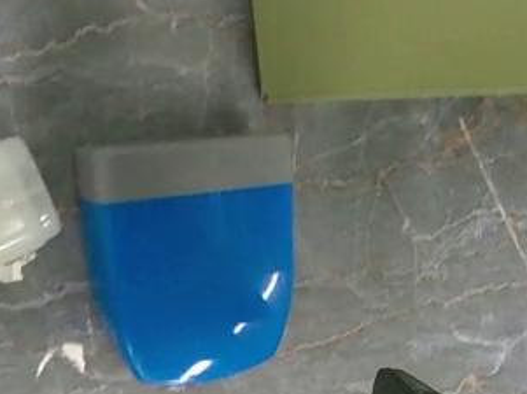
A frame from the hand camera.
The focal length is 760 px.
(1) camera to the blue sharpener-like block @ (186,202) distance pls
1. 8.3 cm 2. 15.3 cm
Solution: 2. 15.3 cm
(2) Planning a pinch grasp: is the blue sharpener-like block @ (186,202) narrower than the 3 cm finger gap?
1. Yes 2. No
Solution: 2. No
